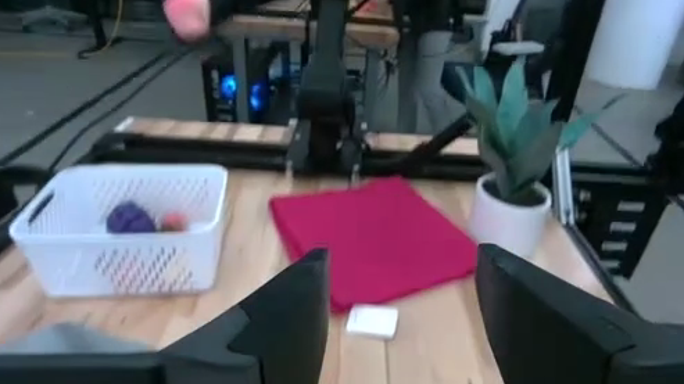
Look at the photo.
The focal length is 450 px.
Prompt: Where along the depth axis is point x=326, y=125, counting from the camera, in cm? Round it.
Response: around 72 cm

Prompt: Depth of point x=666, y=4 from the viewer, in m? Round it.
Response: around 3.90 m

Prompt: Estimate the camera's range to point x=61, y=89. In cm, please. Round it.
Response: around 345 cm

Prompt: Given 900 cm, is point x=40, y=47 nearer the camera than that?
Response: yes

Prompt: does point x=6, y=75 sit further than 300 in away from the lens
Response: no

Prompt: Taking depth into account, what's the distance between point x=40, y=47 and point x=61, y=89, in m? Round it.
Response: around 1.24 m

